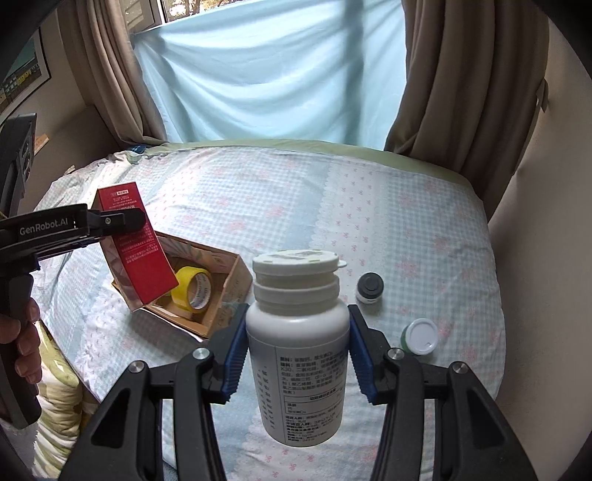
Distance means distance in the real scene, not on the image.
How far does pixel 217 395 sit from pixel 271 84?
3.437 feet

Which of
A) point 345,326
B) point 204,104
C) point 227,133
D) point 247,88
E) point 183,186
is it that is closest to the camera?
point 345,326

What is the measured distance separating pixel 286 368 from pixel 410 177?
2.230 feet

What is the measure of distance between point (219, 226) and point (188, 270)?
19.4 centimetres

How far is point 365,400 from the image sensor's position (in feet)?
1.117

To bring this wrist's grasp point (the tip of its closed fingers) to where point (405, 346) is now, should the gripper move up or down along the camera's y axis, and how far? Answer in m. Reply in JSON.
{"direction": "down", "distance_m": 0.130}

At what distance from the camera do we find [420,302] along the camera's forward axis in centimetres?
42.1

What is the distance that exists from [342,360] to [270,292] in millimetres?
47

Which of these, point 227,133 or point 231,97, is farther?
point 227,133

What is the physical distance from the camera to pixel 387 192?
0.584m

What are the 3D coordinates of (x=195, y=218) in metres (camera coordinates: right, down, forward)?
(-0.294, -0.101, 0.611)

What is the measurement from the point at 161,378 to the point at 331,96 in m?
0.997

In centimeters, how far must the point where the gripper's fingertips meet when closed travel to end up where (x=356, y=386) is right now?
32.8

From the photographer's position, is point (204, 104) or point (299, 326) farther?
point (204, 104)

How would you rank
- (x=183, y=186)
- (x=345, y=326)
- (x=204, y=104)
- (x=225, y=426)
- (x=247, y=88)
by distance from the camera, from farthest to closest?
(x=204, y=104)
(x=247, y=88)
(x=183, y=186)
(x=225, y=426)
(x=345, y=326)

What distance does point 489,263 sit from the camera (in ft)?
1.462

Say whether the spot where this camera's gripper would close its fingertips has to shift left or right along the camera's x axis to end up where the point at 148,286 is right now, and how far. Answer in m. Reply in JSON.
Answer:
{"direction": "left", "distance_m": 0.121}

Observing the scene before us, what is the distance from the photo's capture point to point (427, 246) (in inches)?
19.07

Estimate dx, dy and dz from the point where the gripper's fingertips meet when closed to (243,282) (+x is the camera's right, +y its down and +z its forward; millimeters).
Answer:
(-108, 23, 322)

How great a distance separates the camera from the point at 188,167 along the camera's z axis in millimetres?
764

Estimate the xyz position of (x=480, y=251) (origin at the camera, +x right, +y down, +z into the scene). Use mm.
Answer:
(492, -7, 461)

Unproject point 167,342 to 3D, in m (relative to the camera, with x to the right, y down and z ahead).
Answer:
(-0.294, 0.202, 0.431)

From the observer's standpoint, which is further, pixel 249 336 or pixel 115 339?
pixel 115 339

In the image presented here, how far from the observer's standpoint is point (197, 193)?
26.45 inches

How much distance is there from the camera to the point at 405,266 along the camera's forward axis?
0.468m

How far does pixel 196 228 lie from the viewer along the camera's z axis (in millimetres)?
591

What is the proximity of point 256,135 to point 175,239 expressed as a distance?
79.7cm
